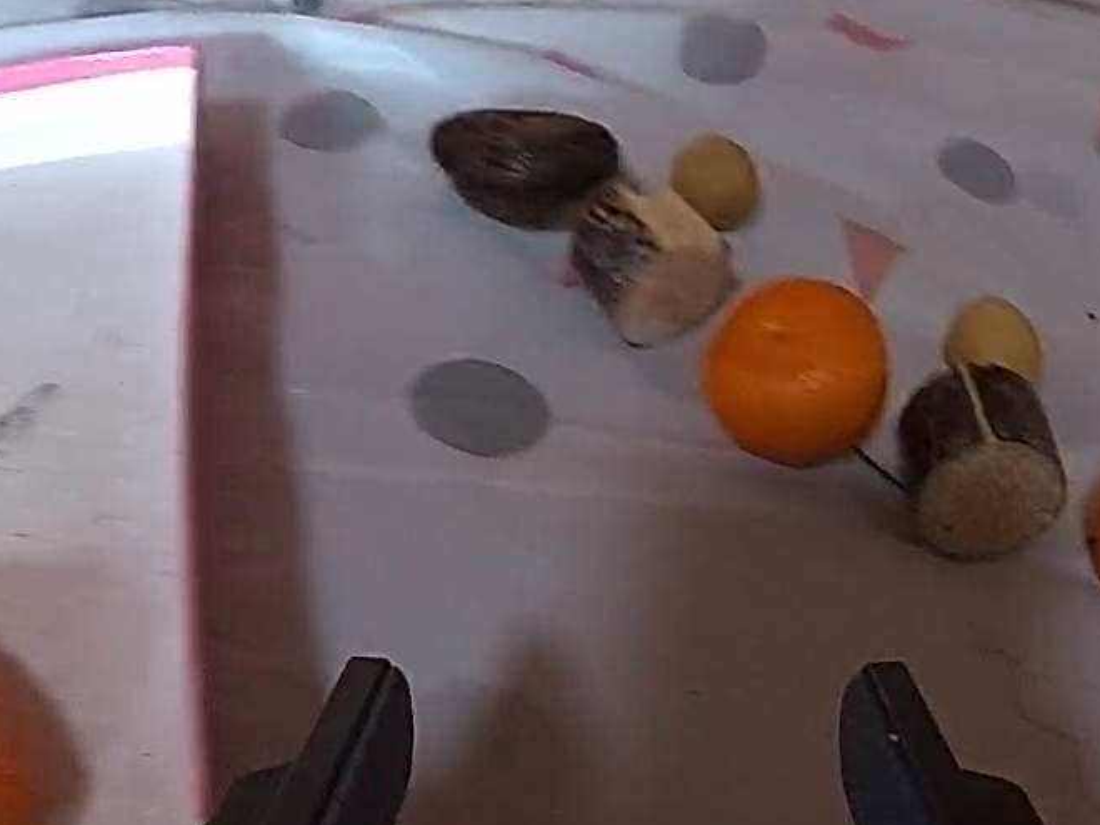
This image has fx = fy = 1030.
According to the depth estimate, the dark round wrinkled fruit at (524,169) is 0.248 m from the camera.
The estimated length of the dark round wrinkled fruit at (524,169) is 0.045 m.
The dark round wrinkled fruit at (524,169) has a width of 0.031 m.
